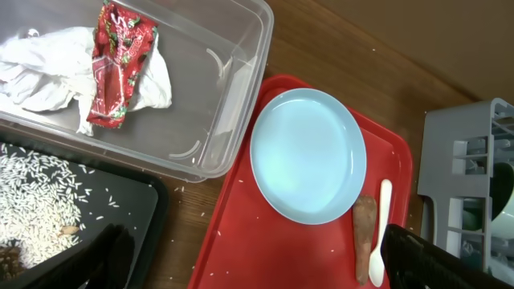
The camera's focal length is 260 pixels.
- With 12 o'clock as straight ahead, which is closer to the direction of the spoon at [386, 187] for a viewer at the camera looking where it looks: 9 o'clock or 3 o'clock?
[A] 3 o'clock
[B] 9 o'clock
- A
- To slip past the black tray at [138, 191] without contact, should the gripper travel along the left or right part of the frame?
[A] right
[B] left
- A
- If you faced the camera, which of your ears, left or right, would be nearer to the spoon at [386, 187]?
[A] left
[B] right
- A
